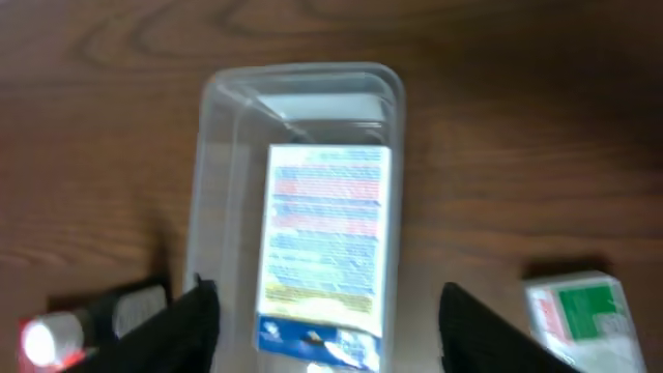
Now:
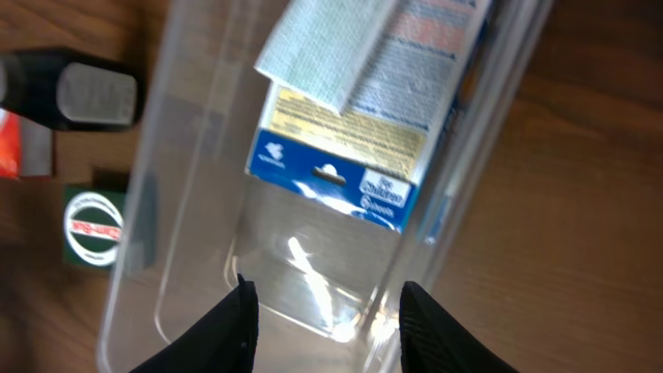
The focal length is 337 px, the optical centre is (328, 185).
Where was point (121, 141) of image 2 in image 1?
hidden
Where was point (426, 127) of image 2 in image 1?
[371, 289]
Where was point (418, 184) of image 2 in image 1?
[376, 334]
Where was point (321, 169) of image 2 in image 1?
[306, 335]
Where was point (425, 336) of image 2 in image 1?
on the gripper
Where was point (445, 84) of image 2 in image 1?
[375, 257]
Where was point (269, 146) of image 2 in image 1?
[266, 325]
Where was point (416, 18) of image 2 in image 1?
[345, 219]
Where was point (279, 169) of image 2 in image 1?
[278, 342]
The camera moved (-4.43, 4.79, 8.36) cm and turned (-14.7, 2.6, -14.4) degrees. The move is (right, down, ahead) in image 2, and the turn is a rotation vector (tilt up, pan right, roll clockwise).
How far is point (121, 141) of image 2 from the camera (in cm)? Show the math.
Same point in image 1: hidden, so can't triangulate
Depth by eye ≈ 26.5 cm
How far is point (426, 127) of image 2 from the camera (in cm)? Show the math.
Same point in image 1: (371, 289)
Lens distortion: small
With the camera's turn undone = (371, 289) rotated by (14.7, -2.6, 14.4) degrees = (339, 205)
Disparity in x = 339 - 426 = -87 px
Pixels from centre = 339 - 328 = 11 px
Depth = (focal length × move right - pixels from centre × move ahead) / disparity = (337 × (-4.43) - 11 × 8.36) / (-87) = (-1492.91 - 91.96) / (-87) = -1584.87 / (-87) = 18.2 cm
